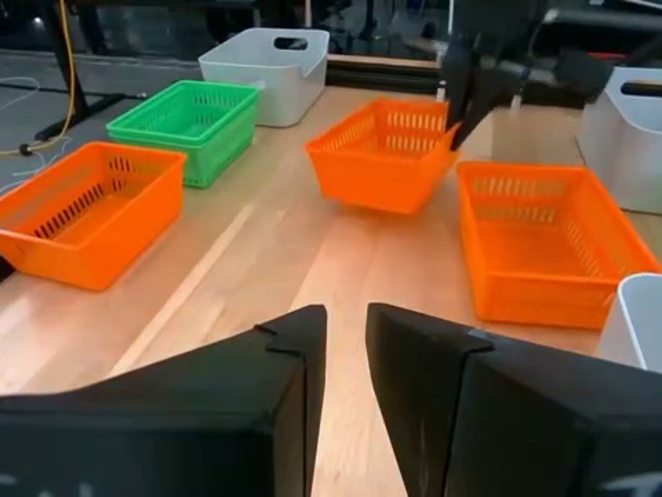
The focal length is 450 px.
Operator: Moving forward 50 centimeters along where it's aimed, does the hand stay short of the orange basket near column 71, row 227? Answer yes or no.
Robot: no
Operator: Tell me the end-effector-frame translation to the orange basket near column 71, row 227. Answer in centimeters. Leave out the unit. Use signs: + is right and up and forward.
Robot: (-23.9, -7.0, 32.0)
